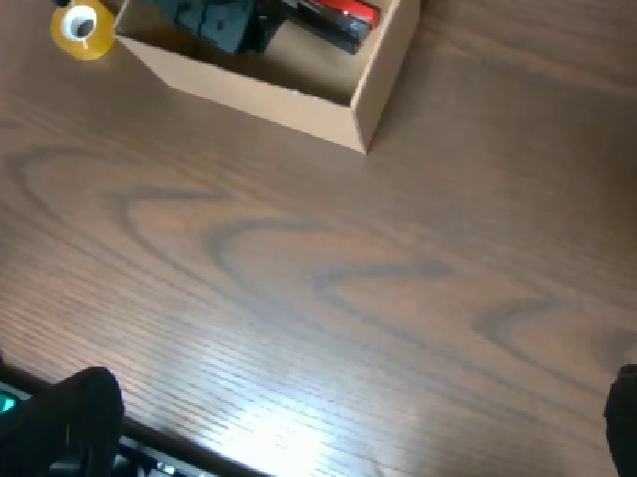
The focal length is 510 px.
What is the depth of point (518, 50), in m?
0.438
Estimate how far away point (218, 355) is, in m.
0.419
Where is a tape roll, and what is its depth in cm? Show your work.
Pixel: (83, 19)
Edge pixels: (64, 51), (103, 6)
Size in pixels = √((103 - 64)² + (51 - 6)²) = 60 px
True size ≈ 5.5 cm
Depth = focal length × true size / size in pixels = 510 × 5.5 / 60 = 46.8 cm
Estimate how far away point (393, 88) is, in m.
0.442
